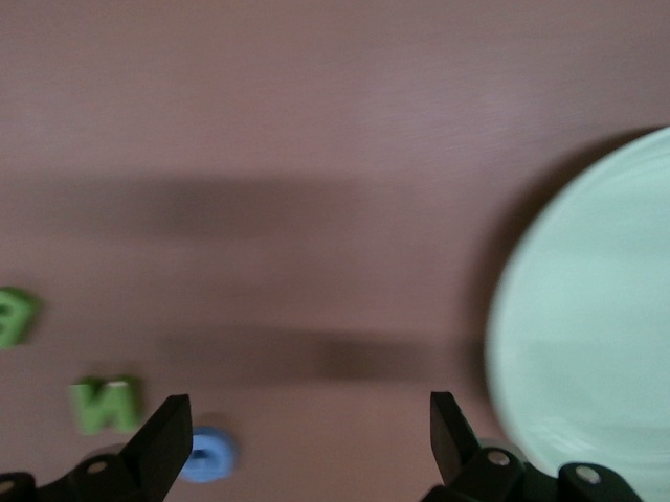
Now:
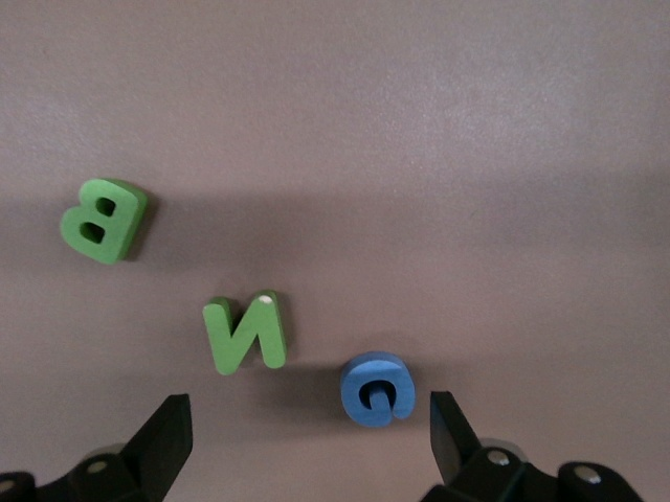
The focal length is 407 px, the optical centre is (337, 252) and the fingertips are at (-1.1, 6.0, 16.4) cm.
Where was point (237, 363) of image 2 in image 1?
[97, 427]
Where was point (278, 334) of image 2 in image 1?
[128, 409]
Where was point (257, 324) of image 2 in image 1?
[114, 401]
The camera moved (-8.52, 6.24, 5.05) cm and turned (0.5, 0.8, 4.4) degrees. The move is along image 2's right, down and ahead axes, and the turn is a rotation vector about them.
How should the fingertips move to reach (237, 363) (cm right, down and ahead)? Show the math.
Same point in image 1: (97, 427)
Lens distortion: small
Corrected for the turn = (97, 427) rotated by (-0.5, -0.8, -4.4) degrees = (103, 451)
Parallax in x = 103 − 237 = -134 px
Pixels from centre = 103 − 337 = -234 px
Depth = (focal length × move right − pixels from centre × move ahead) / parallax = (407 × (-8.52) − (-234) × 5.05) / (-134) = (-3467.64 − (-1181.7)) / (-134) = -2285.94 / (-134) = 17.1 cm
Right of the camera = (x − centre x) × depth / focal length = (237 − 337) × 17.1 / 407 = -4.2 cm
Down from the camera = (y − centre y) × depth / focal length = (363 − 252) × 17.1 / 407 = 4.7 cm
Offset = (right, down, depth) − fingertips = (-4.2, 4.7, 17.1) − (-1.1, 6.0, 16.4) = (-3.1, -1.3, 0.7) cm
Would the fingertips close on that exact spot? maybe
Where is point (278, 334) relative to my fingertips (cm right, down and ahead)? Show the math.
Same point in image 1: (128, 409)
Lens distortion: small
Corrected for the turn = (128, 409) rotated by (-0.5, -0.8, -4.4) degrees = (133, 430)
Parallax in x = 133 − 278 = -145 px
Pixels from centre = 133 − 337 = -204 px
Depth = (focal length × move right − pixels from centre × move ahead) / parallax = (407 × (-8.52) − (-204) × 5.05) / (-145) = (-3467.64 − (-1030.2)) / (-145) = -2437.44 / (-145) = 16.8 cm
Right of the camera = (x − centre x) × depth / focal length = (278 − 337) × 16.8 / 407 = -2.4 cm
Down from the camera = (y − centre y) × depth / focal length = (334 − 252) × 16.8 / 407 = 3.4 cm
Offset = (right, down, depth) − fingertips = (-2.4, 3.4, 16.8) − (-1.1, 6.0, 16.4) = (-1.3, -2.6, 0.4) cm
Would the fingertips close on that exact spot? no
